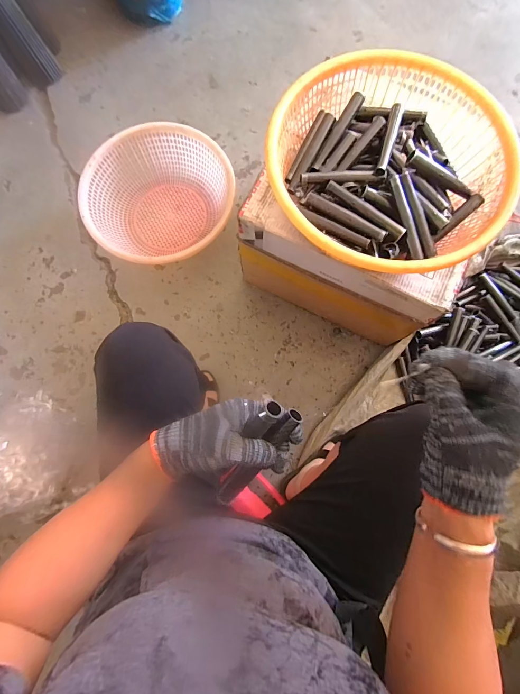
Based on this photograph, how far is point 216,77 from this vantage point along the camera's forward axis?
100.3 centimetres

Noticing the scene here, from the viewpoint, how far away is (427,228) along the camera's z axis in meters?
0.52

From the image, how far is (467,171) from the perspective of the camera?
56.5 cm

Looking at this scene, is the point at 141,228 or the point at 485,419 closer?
the point at 485,419

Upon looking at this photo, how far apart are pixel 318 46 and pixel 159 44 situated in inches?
20.96

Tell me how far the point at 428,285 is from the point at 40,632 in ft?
2.28

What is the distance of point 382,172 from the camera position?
0.51 metres

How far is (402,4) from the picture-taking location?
1.10 metres

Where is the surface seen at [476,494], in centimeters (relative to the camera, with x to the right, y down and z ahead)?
(16.4, 11.1, 23.1)

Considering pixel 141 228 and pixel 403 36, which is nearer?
pixel 141 228

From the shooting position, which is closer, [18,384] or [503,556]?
[503,556]

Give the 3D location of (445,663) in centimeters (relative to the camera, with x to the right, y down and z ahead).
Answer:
(15.3, 26.0, 25.2)

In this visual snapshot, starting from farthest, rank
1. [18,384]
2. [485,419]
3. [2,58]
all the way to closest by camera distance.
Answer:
[2,58]
[18,384]
[485,419]

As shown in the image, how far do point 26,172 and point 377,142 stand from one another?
1.03 m

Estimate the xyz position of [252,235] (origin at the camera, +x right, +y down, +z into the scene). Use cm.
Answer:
(-1.6, -23.3, 63.9)

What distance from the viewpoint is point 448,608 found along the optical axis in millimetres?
256

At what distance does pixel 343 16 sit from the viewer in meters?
1.07

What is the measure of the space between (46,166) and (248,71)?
717 mm

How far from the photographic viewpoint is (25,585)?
0.26 meters

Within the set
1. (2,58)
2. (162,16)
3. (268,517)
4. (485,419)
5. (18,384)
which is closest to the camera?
(485,419)

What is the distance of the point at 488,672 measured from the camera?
25.2cm

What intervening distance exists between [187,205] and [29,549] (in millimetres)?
901

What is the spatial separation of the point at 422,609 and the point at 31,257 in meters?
1.14
